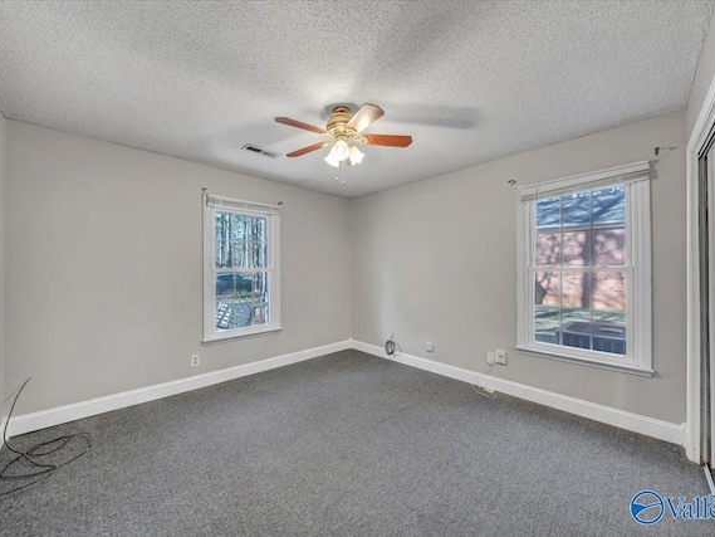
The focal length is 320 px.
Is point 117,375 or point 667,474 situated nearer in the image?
point 667,474

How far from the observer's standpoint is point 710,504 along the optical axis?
170 cm

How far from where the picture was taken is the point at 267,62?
1.79 meters

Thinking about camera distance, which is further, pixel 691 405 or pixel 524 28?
pixel 691 405

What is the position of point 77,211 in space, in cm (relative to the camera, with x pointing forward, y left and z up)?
(274, 238, 48)

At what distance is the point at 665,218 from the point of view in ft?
7.80

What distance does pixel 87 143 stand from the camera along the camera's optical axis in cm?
279

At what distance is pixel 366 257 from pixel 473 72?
123 inches

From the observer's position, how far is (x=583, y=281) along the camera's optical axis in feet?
9.18

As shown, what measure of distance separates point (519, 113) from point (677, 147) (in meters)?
1.16

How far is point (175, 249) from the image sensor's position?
3.29m

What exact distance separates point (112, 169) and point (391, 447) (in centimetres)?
334

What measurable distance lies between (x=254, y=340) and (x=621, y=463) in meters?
3.51

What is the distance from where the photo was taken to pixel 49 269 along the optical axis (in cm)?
261

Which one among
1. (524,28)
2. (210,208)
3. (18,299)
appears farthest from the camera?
(210,208)

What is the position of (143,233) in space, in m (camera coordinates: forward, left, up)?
(3.09, 2.05, 0.34)

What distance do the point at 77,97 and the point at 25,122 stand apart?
80 cm

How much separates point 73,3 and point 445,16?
1655mm

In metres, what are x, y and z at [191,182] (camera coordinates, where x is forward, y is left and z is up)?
(3.41, 1.76, 0.91)

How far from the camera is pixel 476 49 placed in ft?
5.54

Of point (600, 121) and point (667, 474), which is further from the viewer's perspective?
point (600, 121)

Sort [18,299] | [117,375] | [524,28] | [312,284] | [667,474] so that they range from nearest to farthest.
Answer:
[524,28] → [667,474] → [18,299] → [117,375] → [312,284]

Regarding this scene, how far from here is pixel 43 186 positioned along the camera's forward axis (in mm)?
2599
